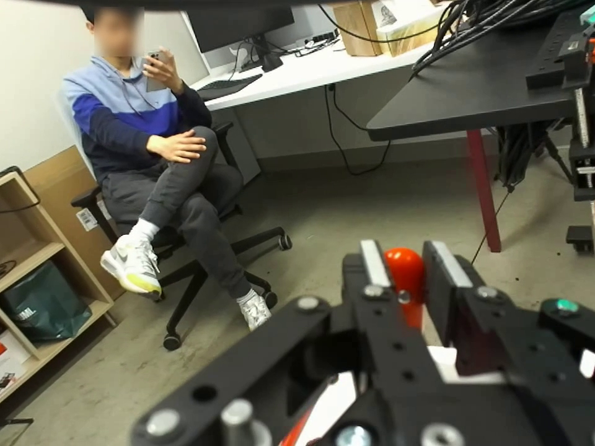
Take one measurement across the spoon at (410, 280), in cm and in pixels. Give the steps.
Physical span ≈ 2.6 cm
Edge pixels: (399, 247), (422, 313)
Span in the image = sqrt((422 - 399)^2 + (313 - 247)^2) = 70 px
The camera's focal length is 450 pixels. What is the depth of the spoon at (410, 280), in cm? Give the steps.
Distance from the camera = focal length * physical span / span in the image = 450 * 2.6 / 70 = 16.7 cm
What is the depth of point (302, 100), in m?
2.74
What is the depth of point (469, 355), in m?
0.13
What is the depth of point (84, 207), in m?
1.76
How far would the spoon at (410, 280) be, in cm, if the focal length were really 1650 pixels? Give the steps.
Distance from the camera = focal length * physical span / span in the image = 1650 * 2.6 / 70 = 61.3 cm
